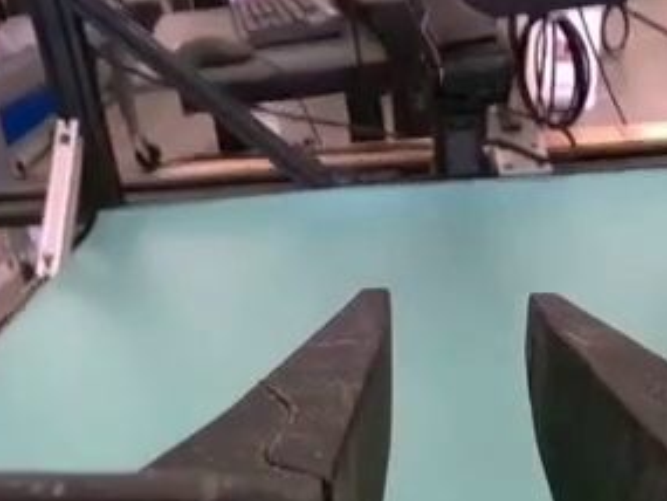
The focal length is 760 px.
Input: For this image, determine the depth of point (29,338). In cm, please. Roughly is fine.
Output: ~58 centimetres.
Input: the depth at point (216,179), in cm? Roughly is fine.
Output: ~82 centimetres.
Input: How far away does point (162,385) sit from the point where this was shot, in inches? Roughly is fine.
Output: ~20 inches.
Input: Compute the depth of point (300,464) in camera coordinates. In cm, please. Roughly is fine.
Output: ~6 centimetres.
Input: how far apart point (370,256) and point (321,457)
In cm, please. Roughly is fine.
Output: ~58 centimetres.
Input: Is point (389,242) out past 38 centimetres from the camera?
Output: Yes.
